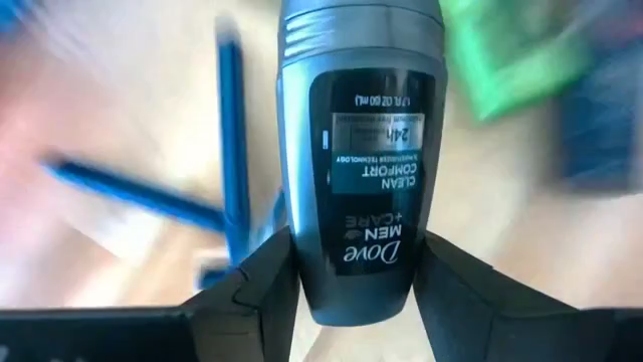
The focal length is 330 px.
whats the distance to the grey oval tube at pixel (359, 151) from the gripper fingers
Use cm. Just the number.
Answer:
4.6
